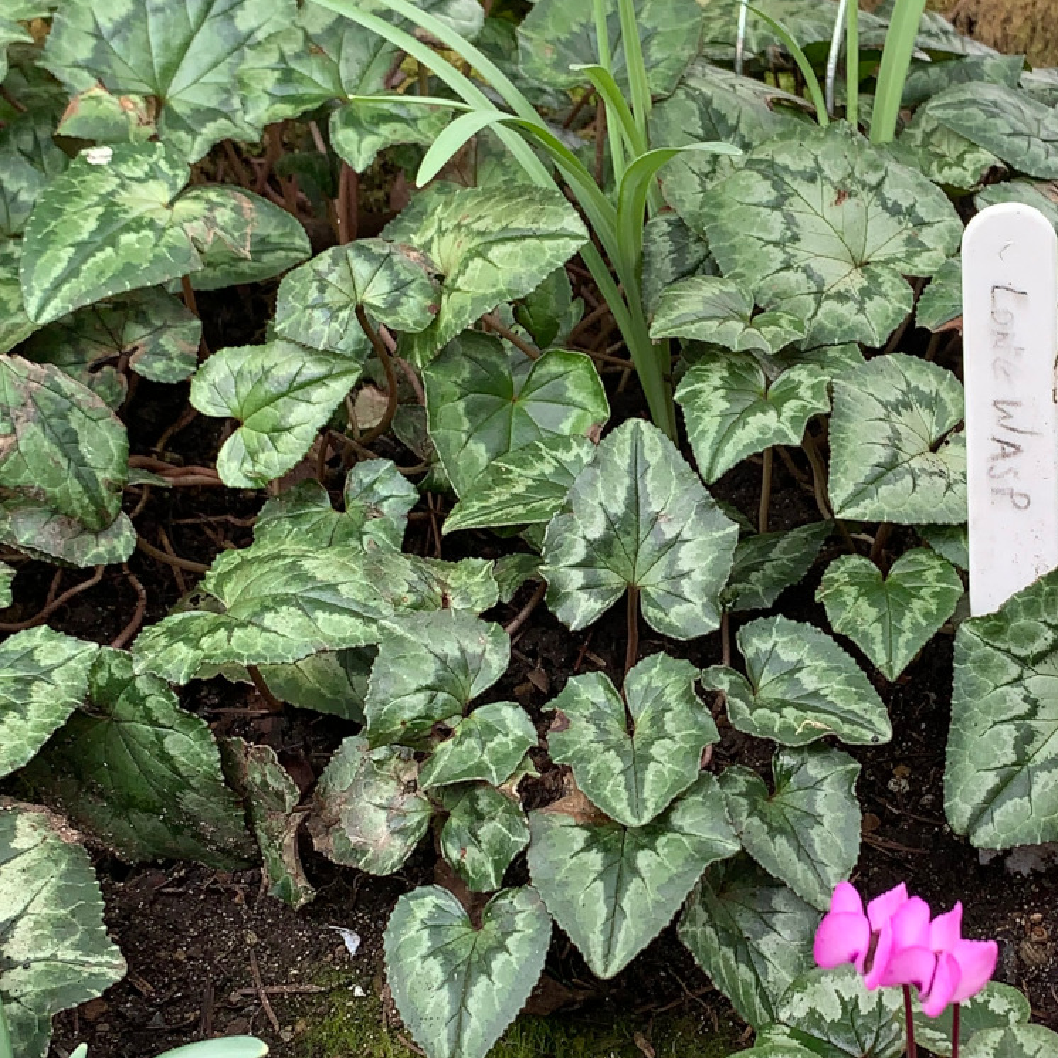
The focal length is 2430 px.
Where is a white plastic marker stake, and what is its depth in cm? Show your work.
Pixel: (1011, 400)
Endpoints: (1003, 604), (1011, 204)
Size in the image = sqrt((1011 - 1003)^2 + (604 - 204)^2) = 400 px
Physical size: about 9.5 cm
Distance = focal length * physical size / size in the image = 2430 * 9.5 / 400 = 57.7 cm
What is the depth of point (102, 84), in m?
0.701
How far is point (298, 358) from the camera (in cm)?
64.0
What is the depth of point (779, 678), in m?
0.592
